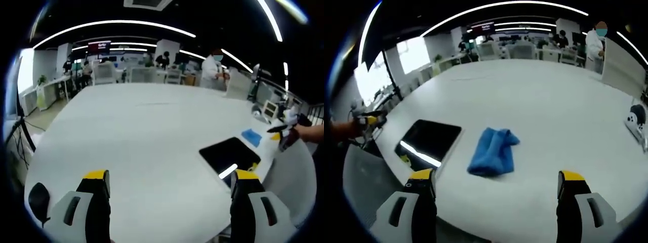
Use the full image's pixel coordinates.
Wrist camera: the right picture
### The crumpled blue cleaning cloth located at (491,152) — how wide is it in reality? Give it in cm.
7.1 centimetres

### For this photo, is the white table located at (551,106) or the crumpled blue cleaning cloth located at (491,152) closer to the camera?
the crumpled blue cleaning cloth

